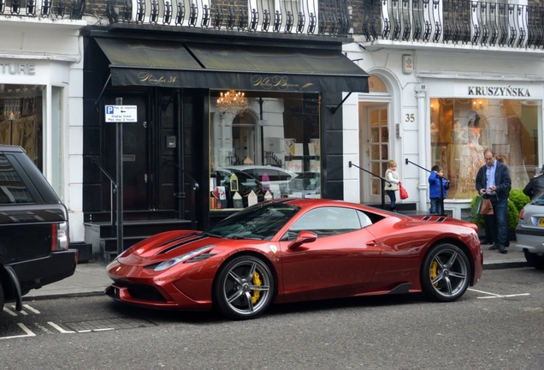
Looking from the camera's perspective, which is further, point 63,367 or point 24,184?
point 24,184

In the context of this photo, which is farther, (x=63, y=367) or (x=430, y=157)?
(x=430, y=157)

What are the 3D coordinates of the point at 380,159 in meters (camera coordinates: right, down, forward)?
(2.43, -0.57, 17.80)

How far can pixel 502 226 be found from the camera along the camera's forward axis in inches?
588

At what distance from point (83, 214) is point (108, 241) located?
1.33 metres

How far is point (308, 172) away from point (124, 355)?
980cm

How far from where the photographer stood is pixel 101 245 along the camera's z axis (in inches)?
527

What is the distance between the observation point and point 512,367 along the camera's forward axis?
6.66 meters

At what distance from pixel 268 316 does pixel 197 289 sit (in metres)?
1.02

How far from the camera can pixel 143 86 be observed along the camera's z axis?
15219 mm

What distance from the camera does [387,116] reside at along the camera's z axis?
690 inches

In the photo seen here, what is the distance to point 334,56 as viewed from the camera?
16031 millimetres

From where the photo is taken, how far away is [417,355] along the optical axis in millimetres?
7090

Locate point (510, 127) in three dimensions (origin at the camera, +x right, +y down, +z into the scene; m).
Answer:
(5.50, -1.33, 18.31)

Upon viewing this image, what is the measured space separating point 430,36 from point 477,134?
101 inches

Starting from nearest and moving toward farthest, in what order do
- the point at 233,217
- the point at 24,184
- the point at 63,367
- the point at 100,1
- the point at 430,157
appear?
the point at 63,367
the point at 24,184
the point at 233,217
the point at 100,1
the point at 430,157

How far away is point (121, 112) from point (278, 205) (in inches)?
134

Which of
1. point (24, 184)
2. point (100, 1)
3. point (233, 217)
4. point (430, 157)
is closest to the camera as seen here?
point (24, 184)

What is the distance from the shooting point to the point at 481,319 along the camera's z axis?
8734 millimetres

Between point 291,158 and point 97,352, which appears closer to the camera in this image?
point 97,352

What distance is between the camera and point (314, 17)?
15.9 m

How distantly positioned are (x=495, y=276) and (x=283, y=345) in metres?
6.14

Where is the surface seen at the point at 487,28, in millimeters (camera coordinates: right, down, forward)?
(4742, -3427, 17406)
